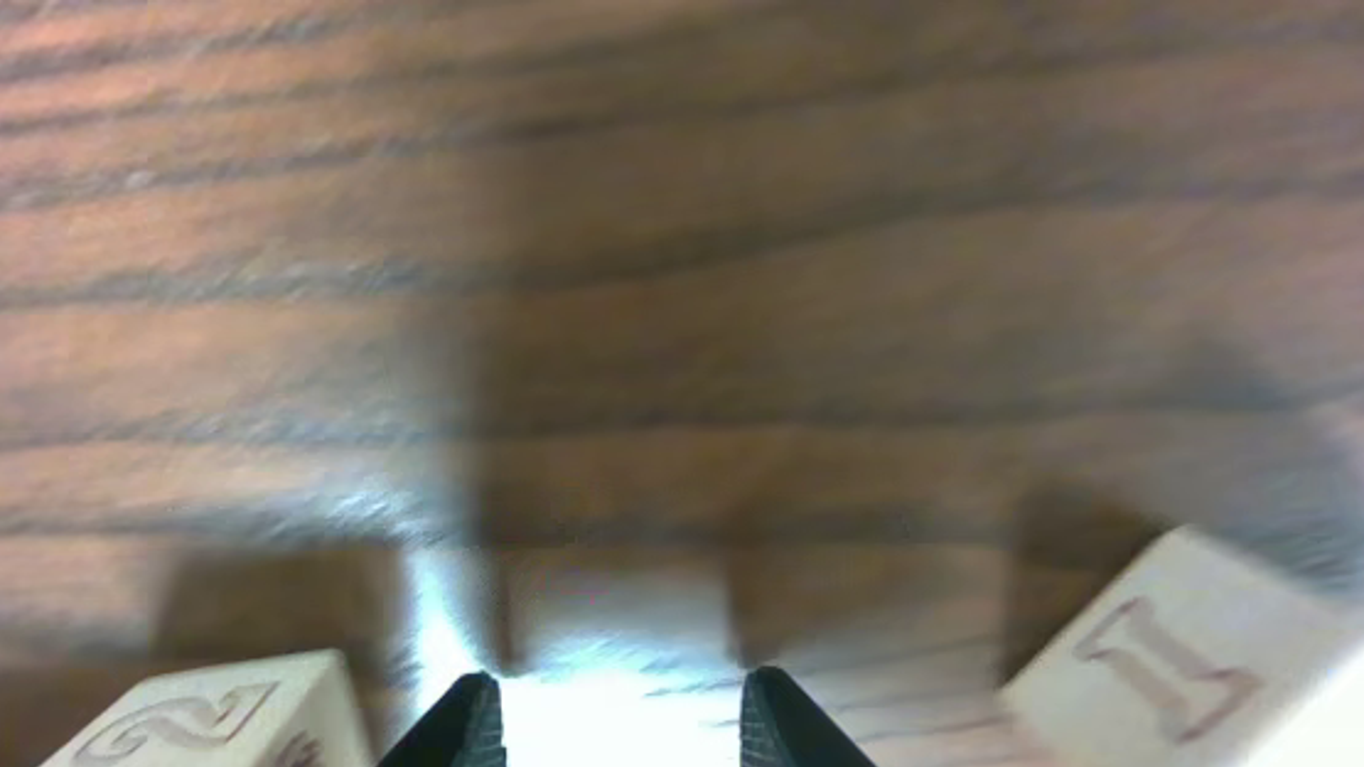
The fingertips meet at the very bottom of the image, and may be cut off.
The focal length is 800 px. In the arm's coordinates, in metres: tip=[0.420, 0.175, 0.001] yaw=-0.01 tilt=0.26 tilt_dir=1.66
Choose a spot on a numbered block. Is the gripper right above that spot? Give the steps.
Numbered block: pixel (1212, 696)
Where the gripper would land: (613, 689)
Gap right in the picture ≈ 0.060 m
Gap up in the picture ≈ 0.013 m
Picture right, in the arm's axes = (cos(yaw), sin(yaw)) = (cos(-0.01), sin(-0.01)) = (1.000, -0.010)
Picture up, in the arm's axes = (-sin(yaw), cos(yaw)) = (0.010, 1.000)
Move = gap right · picture right + gap up · picture up = 0.060 · (1.000, -0.010) + 0.013 · (0.010, 1.000) = (0.060, 0.012) m
Target = tip + move = (0.420, 0.175) + (0.060, 0.012) = (0.480, 0.187) m
Distance to move = √(0.060² + 0.012²) = 0.061 m
Lined up (within 0.02 m)? 0.061 ≥ 0.02, so no
